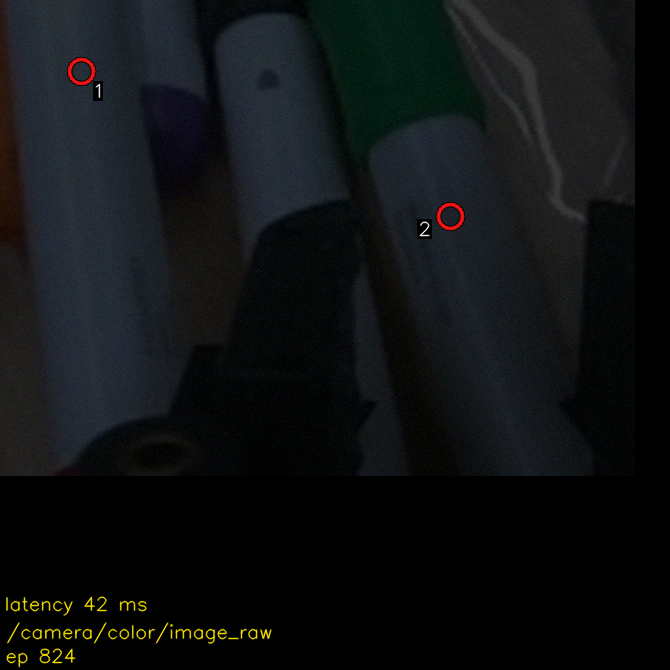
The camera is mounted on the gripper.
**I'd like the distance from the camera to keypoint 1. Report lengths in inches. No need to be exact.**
approx. 5 inches

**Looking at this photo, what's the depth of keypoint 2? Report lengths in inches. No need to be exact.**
approx. 4 inches

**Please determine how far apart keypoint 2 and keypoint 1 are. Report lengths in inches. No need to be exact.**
approx. 2 inches

